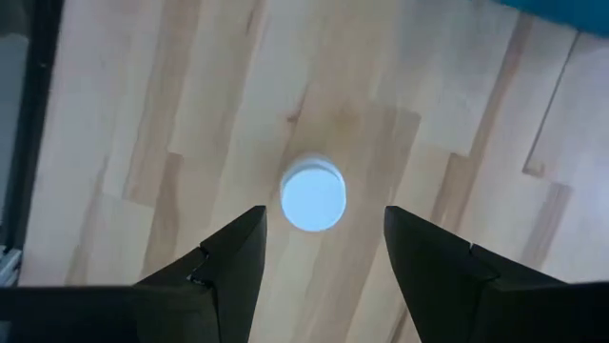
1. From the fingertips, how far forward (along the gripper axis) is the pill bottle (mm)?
58 millimetres
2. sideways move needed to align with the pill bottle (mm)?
left 6 millimetres
